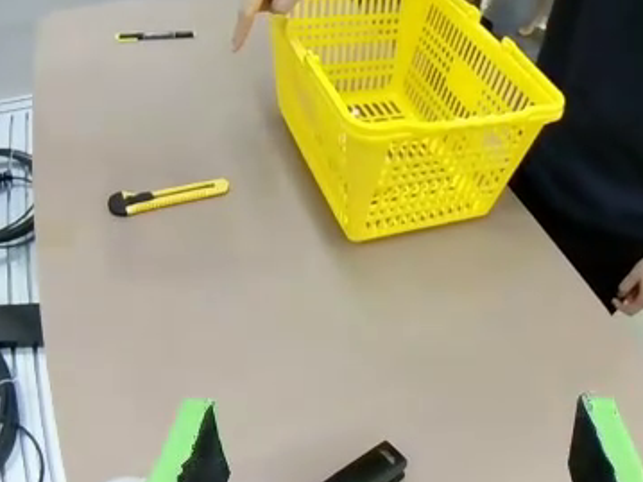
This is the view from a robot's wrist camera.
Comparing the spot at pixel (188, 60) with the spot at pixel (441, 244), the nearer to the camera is the spot at pixel (441, 244).
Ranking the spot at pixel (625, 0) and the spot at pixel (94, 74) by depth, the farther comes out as the spot at pixel (94, 74).
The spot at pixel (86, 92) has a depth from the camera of 907 millimetres.
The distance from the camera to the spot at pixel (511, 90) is 722 millimetres.
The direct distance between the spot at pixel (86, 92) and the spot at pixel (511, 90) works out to 600 millimetres.
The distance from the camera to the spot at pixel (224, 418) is 576 millimetres.
